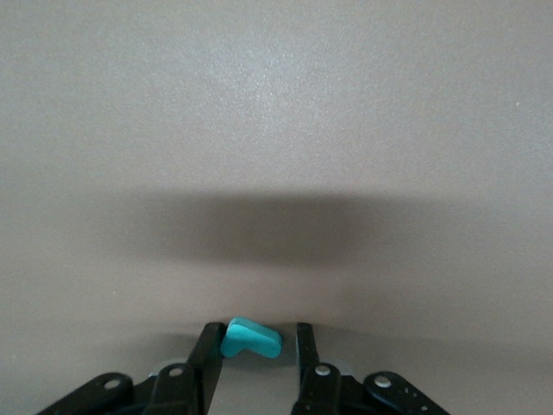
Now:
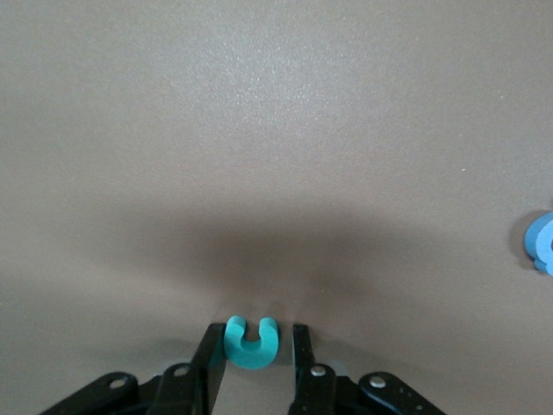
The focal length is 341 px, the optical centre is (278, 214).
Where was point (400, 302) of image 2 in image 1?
[530, 396]
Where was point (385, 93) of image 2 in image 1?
[479, 216]
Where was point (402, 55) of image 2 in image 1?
[488, 179]
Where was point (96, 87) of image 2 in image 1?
[208, 272]
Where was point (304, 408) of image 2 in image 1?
on the gripper
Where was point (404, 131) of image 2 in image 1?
[503, 245]
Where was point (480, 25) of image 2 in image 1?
out of view
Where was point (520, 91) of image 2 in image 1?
out of view
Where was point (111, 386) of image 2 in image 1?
on the gripper
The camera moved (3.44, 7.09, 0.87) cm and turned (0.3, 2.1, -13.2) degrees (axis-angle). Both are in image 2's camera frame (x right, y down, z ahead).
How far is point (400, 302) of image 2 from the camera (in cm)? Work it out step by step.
Match in image 1: (530, 396)
Lens distortion: small
Corrected for the turn = (530, 396) rotated by (-0.3, -2.1, 13.2) degrees = (465, 444)
Shift in y = 444 - 302 = 142 px
Pixels from centre = 444 - 214 = 230 px
Depth = (focal length * move down - pixels from centre * move ahead) / shift = (341 * 7.09 - 230 * 0.87) / 142 = (2417.69 - 200.1) / 142 = 2217.59 / 142 = 15.6 cm
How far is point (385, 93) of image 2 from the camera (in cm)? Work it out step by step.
Match in image 1: (479, 216)
Lens distortion: small
Corrected for the turn = (479, 216) rotated by (-0.3, -2.1, 13.2) degrees = (457, 261)
Shift in y = 261 - 93 = 168 px
Pixels from centre = 261 - 214 = 47 px
Depth = (focal length * move down - pixels from centre * move ahead) / shift = (341 * 7.09 - 47 * 0.87) / 168 = (2417.69 - 40.89) / 168 = 2376.8 / 168 = 14.1 cm
